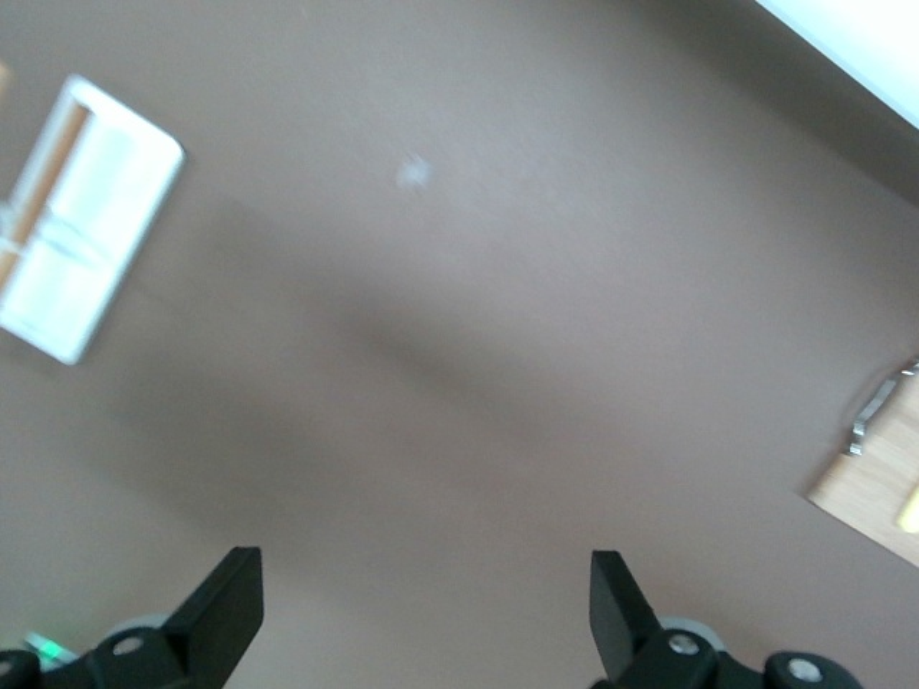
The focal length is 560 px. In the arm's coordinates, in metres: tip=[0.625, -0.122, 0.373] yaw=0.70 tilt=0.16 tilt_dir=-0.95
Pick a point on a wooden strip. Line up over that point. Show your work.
Wooden strip: at (23, 226)
Spot straight below the gripper: (457, 315)
Gap right in the image ≈ -0.316 m
Gap up in the image ≈ 0.096 m
Image right, in the arm's axes = (cos(yaw), sin(yaw)) = (cos(0.70), sin(0.70)) = (0.765, 0.644)
Image up, in the arm's axes = (-sin(yaw), cos(yaw)) = (-0.644, 0.765)
Move = gap right × image right + gap up × image up = -0.316 × (0.765, 0.644) + 0.096 × (-0.644, 0.765) = (-0.304, -0.130) m
Target = tip + move = (0.625, -0.122) + (-0.304, -0.130) = (0.321, -0.252) m
Distance to move = √((-0.304)² + (-0.130)²) = 0.331 m
Already lined up (within 0.02 m)? 0.331 ≥ 0.02, so no
